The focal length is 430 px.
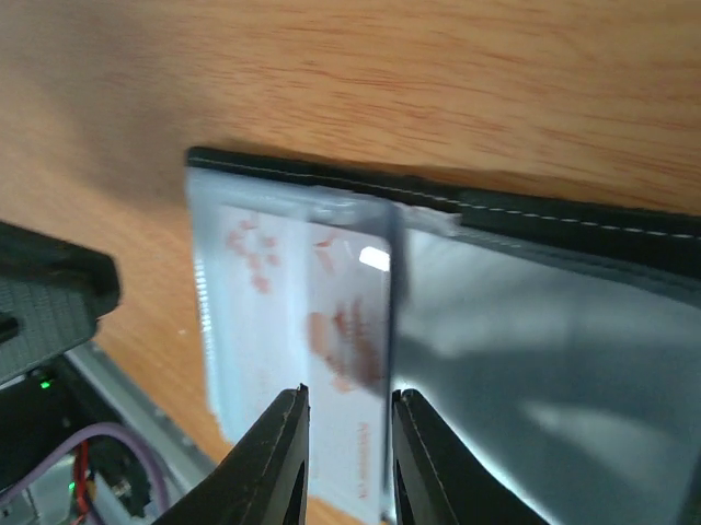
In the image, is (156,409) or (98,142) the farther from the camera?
(156,409)

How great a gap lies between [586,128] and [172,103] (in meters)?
0.126

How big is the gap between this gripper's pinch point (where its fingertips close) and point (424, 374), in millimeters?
18

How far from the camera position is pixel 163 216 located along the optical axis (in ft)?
0.553

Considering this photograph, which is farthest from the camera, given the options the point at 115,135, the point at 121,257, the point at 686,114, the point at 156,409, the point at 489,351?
the point at 156,409

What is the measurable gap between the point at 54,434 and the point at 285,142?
0.965 feet

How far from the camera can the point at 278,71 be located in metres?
0.109

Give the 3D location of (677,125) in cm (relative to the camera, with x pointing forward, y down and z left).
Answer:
(6.3, -2.0, -4.9)

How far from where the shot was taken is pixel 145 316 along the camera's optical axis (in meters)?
0.209

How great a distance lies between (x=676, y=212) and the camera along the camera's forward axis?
0.066m

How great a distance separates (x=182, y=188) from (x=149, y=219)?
0.033 meters

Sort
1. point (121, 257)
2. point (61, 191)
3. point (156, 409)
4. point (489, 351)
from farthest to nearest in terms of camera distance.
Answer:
1. point (156, 409)
2. point (61, 191)
3. point (121, 257)
4. point (489, 351)

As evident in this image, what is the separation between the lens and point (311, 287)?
10.5cm

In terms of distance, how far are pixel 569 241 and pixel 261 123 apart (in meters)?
0.084

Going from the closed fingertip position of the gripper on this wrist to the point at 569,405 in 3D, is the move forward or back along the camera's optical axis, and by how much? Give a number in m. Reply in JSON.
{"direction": "back", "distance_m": 0.018}

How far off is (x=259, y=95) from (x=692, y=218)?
0.100 m

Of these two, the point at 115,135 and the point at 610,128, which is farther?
the point at 115,135

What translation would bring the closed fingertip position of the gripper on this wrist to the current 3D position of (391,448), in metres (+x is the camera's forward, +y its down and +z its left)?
(0.009, 0.012, -0.010)

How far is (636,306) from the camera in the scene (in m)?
0.066

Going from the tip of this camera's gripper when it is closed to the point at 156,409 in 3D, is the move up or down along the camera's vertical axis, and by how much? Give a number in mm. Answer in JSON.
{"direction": "down", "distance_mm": 59}

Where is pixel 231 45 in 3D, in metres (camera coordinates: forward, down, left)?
(0.118, -0.059, 0.032)

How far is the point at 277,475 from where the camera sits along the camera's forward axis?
0.067 metres

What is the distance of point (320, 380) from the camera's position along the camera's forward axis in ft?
0.367

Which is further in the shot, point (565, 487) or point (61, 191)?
point (61, 191)

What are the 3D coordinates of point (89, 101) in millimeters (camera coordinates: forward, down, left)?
(182, -68, 111)

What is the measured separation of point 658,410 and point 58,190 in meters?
0.277

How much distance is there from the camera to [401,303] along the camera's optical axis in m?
0.094
